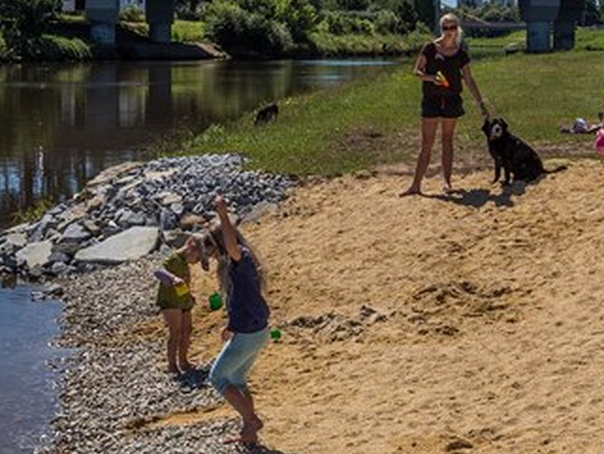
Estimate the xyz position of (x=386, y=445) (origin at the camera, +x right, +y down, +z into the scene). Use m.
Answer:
(0.61, 1.58, 10.50)

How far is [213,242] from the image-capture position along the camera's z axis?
1103cm

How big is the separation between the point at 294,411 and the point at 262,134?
16.1 m

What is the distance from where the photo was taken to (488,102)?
3184 cm

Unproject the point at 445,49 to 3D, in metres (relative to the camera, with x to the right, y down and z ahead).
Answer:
(1.76, -2.18, 17.80)

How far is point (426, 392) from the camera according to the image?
38.5 feet

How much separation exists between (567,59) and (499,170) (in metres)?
43.6

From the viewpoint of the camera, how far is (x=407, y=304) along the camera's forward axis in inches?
574

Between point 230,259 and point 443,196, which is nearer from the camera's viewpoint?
point 230,259

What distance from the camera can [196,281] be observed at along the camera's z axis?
17.1 m

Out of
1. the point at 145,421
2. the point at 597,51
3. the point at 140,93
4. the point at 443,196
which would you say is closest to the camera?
the point at 145,421

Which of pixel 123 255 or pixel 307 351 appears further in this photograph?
pixel 123 255

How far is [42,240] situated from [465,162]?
20.7 feet

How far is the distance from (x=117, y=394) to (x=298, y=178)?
822 centimetres

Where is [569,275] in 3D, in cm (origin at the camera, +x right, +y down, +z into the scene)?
(266, 49, 1446)

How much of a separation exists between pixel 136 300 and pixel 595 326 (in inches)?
254

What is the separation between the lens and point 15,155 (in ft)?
113

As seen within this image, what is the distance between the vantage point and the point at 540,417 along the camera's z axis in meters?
10.6

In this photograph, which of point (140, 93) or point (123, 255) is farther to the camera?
point (140, 93)

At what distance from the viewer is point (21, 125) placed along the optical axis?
43.1 metres

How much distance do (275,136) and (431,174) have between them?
7.13 meters

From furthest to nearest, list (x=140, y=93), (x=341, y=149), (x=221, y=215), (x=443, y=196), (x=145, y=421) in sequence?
(x=140, y=93) → (x=341, y=149) → (x=443, y=196) → (x=145, y=421) → (x=221, y=215)

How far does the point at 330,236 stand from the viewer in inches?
698
